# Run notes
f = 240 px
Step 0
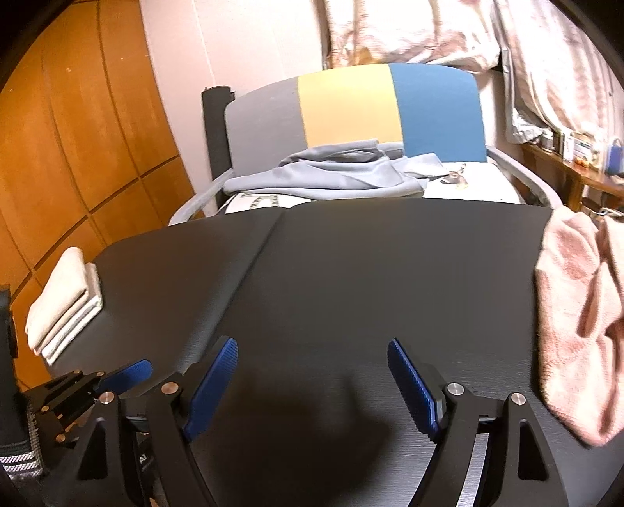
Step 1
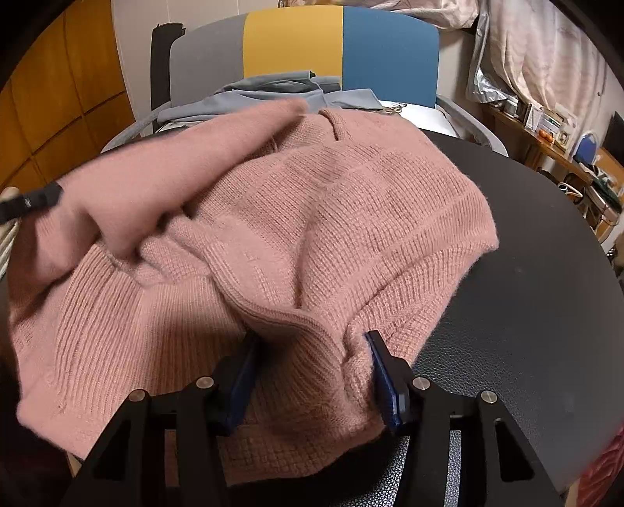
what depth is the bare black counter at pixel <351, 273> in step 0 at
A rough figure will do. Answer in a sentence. The distance from the camera to the bare black counter at pixel <351, 273> in step 0 is 30 centimeters.
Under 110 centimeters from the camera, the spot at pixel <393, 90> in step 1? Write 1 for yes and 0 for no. 1
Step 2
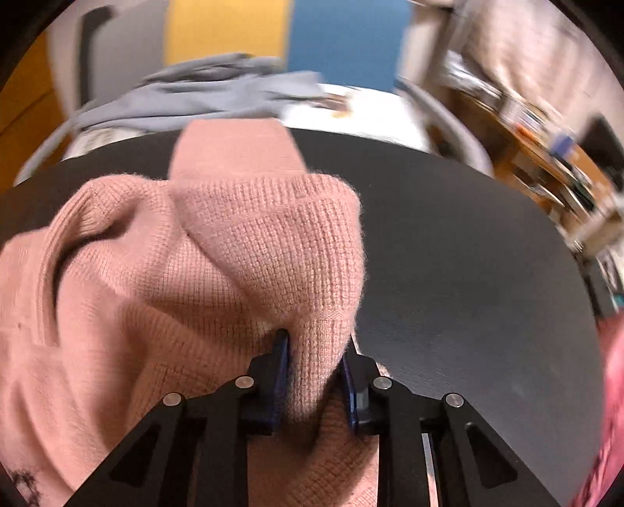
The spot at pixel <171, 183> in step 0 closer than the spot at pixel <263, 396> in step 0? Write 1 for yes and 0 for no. 0
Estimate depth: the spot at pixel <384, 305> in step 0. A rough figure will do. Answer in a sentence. The camera's distance to the spot at pixel <384, 305> in step 0 comes out to 25 centimeters.
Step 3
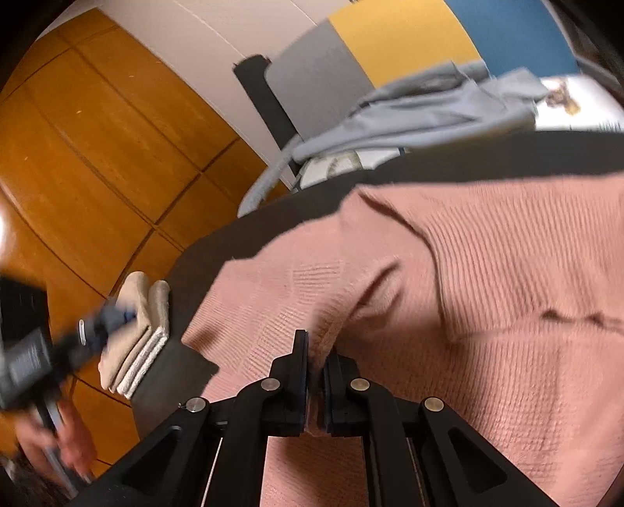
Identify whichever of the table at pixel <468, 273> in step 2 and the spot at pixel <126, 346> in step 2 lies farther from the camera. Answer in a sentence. As for the table at pixel <468, 273> in step 2 and the spot at pixel <126, 346> in step 2, the farther away is the table at pixel <468, 273> in step 2.
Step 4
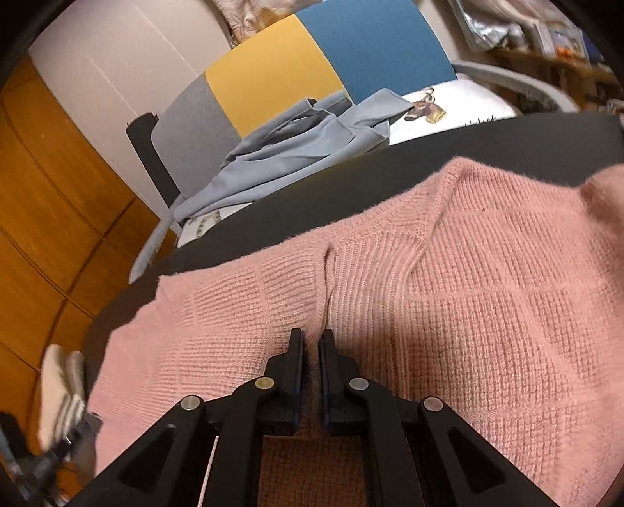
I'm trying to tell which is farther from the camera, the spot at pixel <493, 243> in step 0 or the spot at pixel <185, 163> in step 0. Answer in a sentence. Between the spot at pixel <493, 243> in step 0 and the spot at pixel <185, 163> in step 0, the one lying at greater depth is the spot at pixel <185, 163> in step 0.
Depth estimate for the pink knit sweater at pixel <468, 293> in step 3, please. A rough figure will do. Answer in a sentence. The pink knit sweater at pixel <468, 293> in step 3 appears at a camera distance of 12 centimeters.
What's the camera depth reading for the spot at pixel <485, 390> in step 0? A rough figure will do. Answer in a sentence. The camera is separated from the spot at pixel <485, 390> in step 0 by 15 centimeters.
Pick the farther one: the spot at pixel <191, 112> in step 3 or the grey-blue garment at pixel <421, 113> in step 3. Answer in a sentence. Of the spot at pixel <191, 112> in step 3 and the grey-blue garment at pixel <421, 113> in step 3, the more distant from the viewpoint is the spot at pixel <191, 112> in step 3.
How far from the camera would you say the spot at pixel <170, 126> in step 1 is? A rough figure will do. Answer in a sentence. The spot at pixel <170, 126> in step 1 has a depth from the camera of 62 centimeters.
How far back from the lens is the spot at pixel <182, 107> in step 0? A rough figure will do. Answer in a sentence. The spot at pixel <182, 107> in step 0 appears at a camera distance of 102 centimeters.
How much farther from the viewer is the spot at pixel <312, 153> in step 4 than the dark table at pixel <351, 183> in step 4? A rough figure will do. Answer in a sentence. The additional distance from the camera to the spot at pixel <312, 153> in step 4, beyond the dark table at pixel <351, 183> in step 4, is 28 centimeters.
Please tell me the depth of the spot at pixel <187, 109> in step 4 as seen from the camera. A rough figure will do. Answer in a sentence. The picture puts the spot at pixel <187, 109> in step 4 at a depth of 66 centimeters.
